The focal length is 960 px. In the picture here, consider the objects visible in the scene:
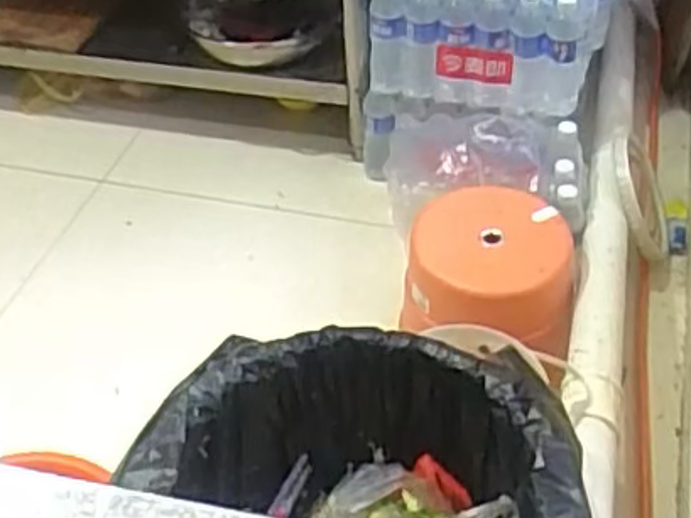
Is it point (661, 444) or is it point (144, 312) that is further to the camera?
point (144, 312)

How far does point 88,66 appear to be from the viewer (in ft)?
7.26

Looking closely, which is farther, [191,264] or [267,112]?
[267,112]

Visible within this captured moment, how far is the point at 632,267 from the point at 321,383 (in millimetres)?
762

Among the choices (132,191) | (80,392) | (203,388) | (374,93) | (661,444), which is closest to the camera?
(203,388)

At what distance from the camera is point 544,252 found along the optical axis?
4.959 ft

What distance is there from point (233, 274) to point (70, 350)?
337 millimetres

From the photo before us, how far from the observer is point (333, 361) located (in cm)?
107.6

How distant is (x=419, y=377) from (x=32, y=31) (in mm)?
1548

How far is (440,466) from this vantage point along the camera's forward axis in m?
1.14

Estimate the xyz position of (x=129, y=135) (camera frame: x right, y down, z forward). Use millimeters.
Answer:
(-539, -310, 2389)

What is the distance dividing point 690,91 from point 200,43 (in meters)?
1.12

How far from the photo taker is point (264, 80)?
211.9 cm

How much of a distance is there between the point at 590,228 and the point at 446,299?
0.36 meters

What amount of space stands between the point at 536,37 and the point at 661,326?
0.59 metres

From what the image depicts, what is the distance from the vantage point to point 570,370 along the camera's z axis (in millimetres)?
1350

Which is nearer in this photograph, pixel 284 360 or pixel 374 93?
pixel 284 360

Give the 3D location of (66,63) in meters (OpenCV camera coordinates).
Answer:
(-0.647, -0.457, 2.217)

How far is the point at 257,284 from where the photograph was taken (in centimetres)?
189.4

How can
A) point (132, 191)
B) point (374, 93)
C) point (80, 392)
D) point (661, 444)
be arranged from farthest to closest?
point (132, 191), point (374, 93), point (80, 392), point (661, 444)

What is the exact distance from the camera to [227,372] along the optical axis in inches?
42.00

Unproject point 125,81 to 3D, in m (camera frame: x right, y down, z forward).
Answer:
(-0.519, -0.421, 2.253)

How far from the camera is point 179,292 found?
6.290 feet
